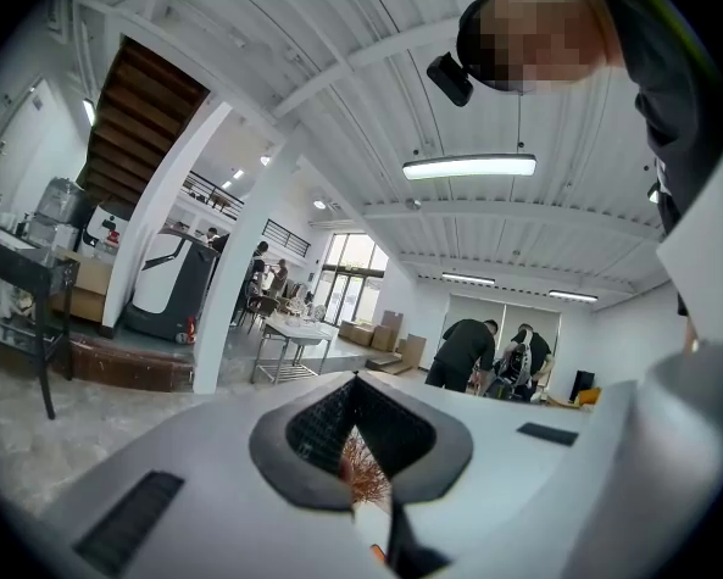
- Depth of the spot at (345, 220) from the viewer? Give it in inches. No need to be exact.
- 234 inches from the camera.
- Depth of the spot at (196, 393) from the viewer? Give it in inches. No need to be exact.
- 46 inches from the camera.
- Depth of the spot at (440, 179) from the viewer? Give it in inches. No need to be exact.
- 73 inches from the camera.
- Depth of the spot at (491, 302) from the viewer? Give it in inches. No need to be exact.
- 172 inches from the camera.
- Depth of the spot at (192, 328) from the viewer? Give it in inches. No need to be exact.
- 56 inches from the camera.
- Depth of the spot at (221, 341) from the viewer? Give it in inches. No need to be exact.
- 53 inches from the camera.
